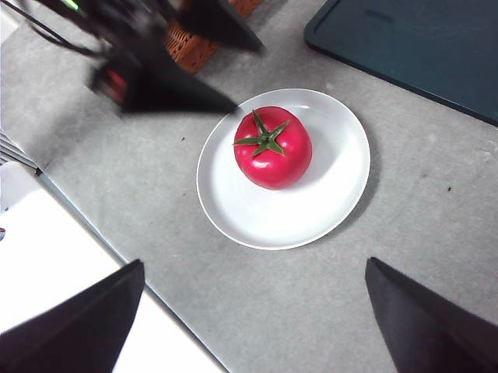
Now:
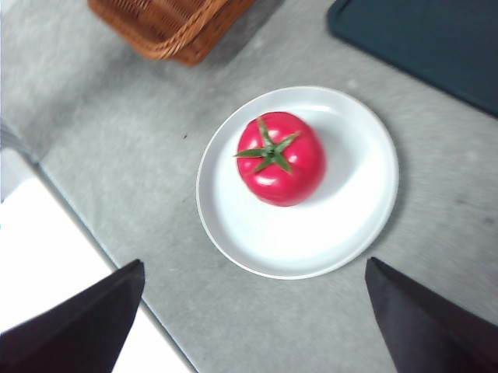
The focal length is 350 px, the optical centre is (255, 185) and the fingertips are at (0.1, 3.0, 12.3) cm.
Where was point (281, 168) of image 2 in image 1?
[275, 152]
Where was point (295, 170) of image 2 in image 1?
[287, 154]
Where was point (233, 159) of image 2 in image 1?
[231, 148]
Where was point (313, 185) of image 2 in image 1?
[301, 170]
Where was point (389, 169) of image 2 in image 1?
[365, 153]
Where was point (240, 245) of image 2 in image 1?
[238, 226]
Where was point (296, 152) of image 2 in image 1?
[287, 139]
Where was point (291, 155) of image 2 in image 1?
[283, 142]
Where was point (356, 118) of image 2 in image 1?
[335, 113]
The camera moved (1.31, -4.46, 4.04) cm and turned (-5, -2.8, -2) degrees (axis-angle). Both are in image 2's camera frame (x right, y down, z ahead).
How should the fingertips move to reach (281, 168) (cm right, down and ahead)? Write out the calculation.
In image 1: (275, 152)
Lens distortion: small
Corrected for the turn = (275, 152) rotated by (5, 2.8, 2) degrees = (294, 122)
Parallax in y = 122 - 168 = -46 px
Pixels from centre = 122 - 185 = -63 px
Depth = (focal length · move down - pixels from centre · move ahead) / parallax = (350 · (-4.46) - (-63) · 4.04) / (-46) = (-1561 - (-254.52)) / (-46) = -1306.48 / (-46) = 28.4 cm
Right of the camera = (x - centre x) · depth / focal length = (281 - 255) · 28.4 / 350 = 2.1 cm
Down from the camera = (y - centre y) · depth / focal length = (168 - 185) · 28.4 / 350 = -1.4 cm
From the fingertips = (right, down, depth) - fingertips = (2.1, -1.4, 28.4) - (0.1, 3.0, 12.3) = (2.0, -4.4, 16.1) cm
Would the fingertips close on that exact spot? no
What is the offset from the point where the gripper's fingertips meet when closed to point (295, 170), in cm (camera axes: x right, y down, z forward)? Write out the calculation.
In image 1: (287, 154)
Lens distortion: small
Corrected for the turn = (287, 154) rotated by (5, 2.8, 2) degrees = (306, 124)
Parallax in y = 124 - 170 = -46 px
Pixels from centre = 124 - 185 = -61 px
Depth = (focal length · move down - pixels from centre · move ahead) / parallax = (350 · (-4.46) - (-61) · 4.04) / (-46) = (-1561 - (-246.44)) / (-46) = -1314.56 / (-46) = 28.6 cm
Right of the camera = (x - centre x) · depth / focal length = (295 - 255) · 28.6 / 350 = 3.3 cm
Down from the camera = (y - centre y) · depth / focal length = (170 - 185) · 28.6 / 350 = -1.2 cm
From the fingertips = (right, down, depth) - fingertips = (3.3, -1.2, 28.6) - (0.1, 3.0, 12.3) = (3.2, -4.2, 16.3) cm
Would the fingertips close on that exact spot? no
